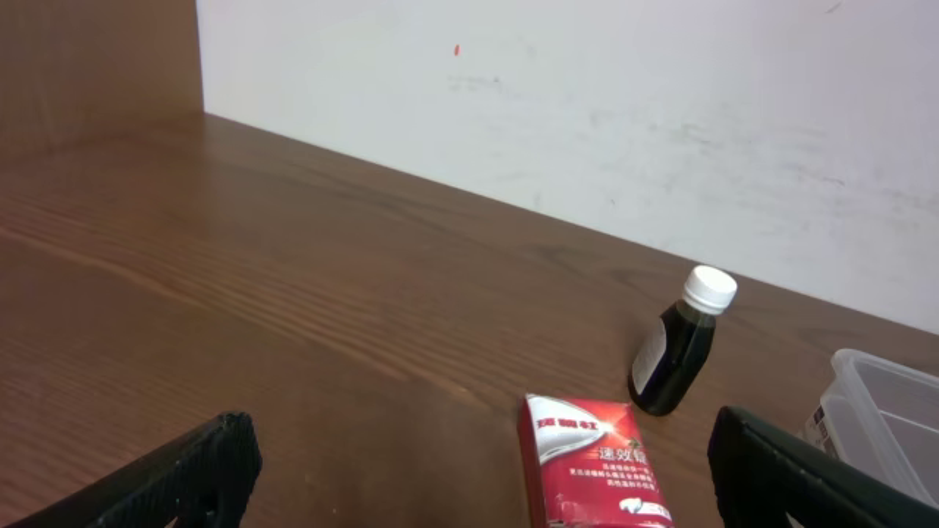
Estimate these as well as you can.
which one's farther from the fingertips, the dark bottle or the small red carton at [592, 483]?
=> the dark bottle
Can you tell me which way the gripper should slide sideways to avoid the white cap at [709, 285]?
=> left
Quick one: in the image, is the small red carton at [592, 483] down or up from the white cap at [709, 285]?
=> down
